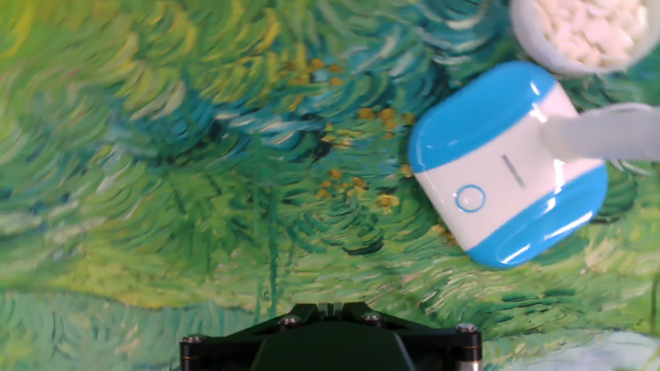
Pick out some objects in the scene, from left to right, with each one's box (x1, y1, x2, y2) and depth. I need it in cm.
blue and white lamp: [408, 62, 607, 268]; 43.5 cm
white bowl: [510, 0, 660, 76]; 41.6 cm

